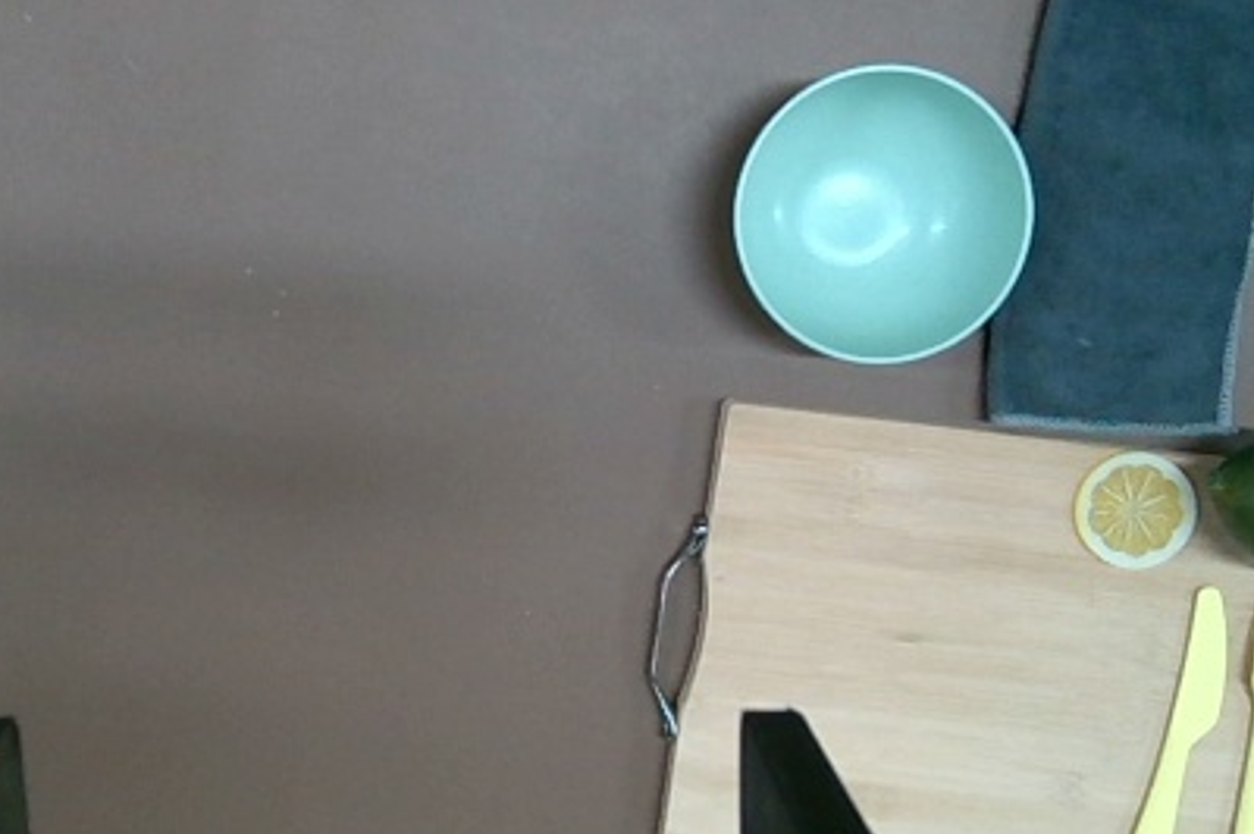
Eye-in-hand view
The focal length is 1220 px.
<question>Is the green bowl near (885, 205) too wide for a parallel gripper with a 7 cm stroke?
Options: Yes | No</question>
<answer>Yes</answer>
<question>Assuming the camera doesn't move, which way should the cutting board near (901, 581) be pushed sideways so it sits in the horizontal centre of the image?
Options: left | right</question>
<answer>left</answer>
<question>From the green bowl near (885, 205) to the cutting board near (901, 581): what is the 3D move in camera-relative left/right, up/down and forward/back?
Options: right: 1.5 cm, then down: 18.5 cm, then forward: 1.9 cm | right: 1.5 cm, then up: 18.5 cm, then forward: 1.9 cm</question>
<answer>right: 1.5 cm, then down: 18.5 cm, then forward: 1.9 cm</answer>
